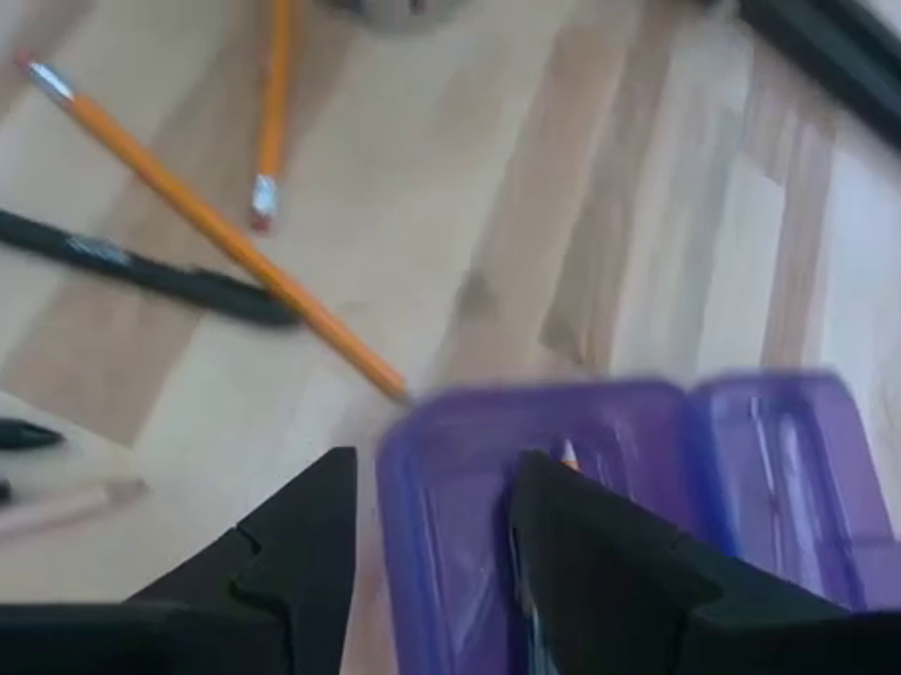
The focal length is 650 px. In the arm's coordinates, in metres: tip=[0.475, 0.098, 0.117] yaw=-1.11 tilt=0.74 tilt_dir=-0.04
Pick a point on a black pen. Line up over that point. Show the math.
Black pen: at (201, 286)
Spot straight below the gripper: (256, 508)
Offset right in the picture ≈ -0.026 m
Offset up in the picture ≈ 0.074 m
Picture right, in the arm's axes = (cos(yaw), sin(yaw)) = (cos(-1.11), sin(-1.11)) = (0.445, -0.896)
Picture up, in the arm's axes = (-sin(yaw), cos(yaw)) = (0.896, 0.445)
Move = offset right × picture right + offset up × picture up = -0.026 × (0.445, -0.896) + 0.074 × (0.896, 0.445) = (0.055, 0.056) m
Target = tip + move = (0.475, 0.098) + (0.055, 0.056) = (0.530, 0.154) m
Distance to move = √(0.055² + 0.056²) = 0.078 m
Lined up to begin with (within 0.02 m)? 0.078 ≥ 0.02, so no
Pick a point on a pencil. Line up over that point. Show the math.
Pencil: at (82, 108)
Spot straight below the gripper: (256, 508)
Offset right in the picture ≈ -0.072 m
Offset up in the picture ≈ 0.136 m
Picture right, in the arm's axes = (cos(yaw), sin(yaw)) = (cos(-1.11), sin(-1.11)) = (0.445, -0.896)
Picture up, in the arm's axes = (-sin(yaw), cos(yaw)) = (0.896, 0.445)
Move = offset right × picture right + offset up × picture up = -0.072 × (0.445, -0.896) + 0.136 × (0.896, 0.445) = (0.090, 0.125) m
Target = tip + move = (0.475, 0.098) + (0.090, 0.125) = (0.565, 0.223) m
Distance to move = √(0.090² + 0.125²) = 0.154 m
Lined up to begin with (within 0.02 m)? 0.154 ≥ 0.02, so no
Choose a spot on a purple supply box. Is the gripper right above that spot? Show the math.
Purple supply box: at (774, 495)
Spot straight below the gripper: (256, 508)
Offset right in the picture ≈ 0.269 m
Offset up in the picture ≈ 0.013 m
Picture right, in the arm's axes = (cos(yaw), sin(yaw)) = (cos(-1.11), sin(-1.11)) = (0.445, -0.896)
Picture up, in the arm's axes = (-sin(yaw), cos(yaw)) = (0.896, 0.445)
Move = offset right × picture right + offset up × picture up = 0.269 × (0.445, -0.896) + 0.013 × (0.896, 0.445) = (0.131, -0.235) m
Target = tip + move = (0.475, 0.098) + (0.131, -0.235) = (0.606, -0.137) m
Distance to move = √(0.131² + (-0.235)²) = 0.269 m
Lined up (within 0.02 m)? 0.269 ≥ 0.02, so no
